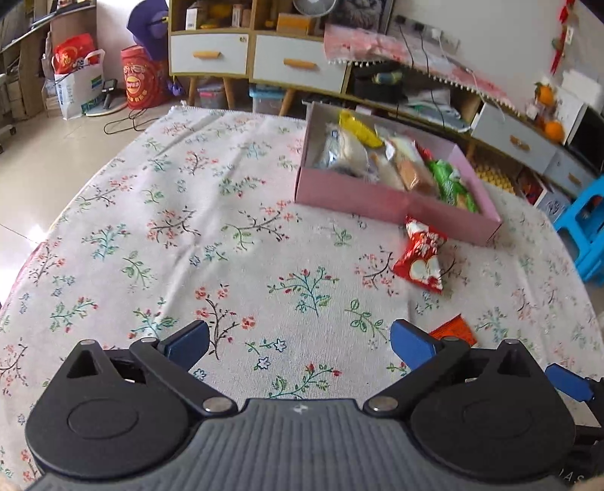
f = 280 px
**Distance of the spot at pixel (242, 124) from the lens? Answer in mm. No need to be exact.**
392 mm, roughly.

**Estimate the camera's range to the spot at pixel (469, 87). Answer in mm. No need to be exact.**
It's 779 mm away.

**Now determine: the spot at pixel (323, 141) or the spot at pixel (278, 383), which is farther from the camera?**
The spot at pixel (323, 141) is more distant.

**What's the z-distance of the spot at pixel (440, 218) from the camera? Answer in mm. No need to be exact.**
Depth: 279 mm.

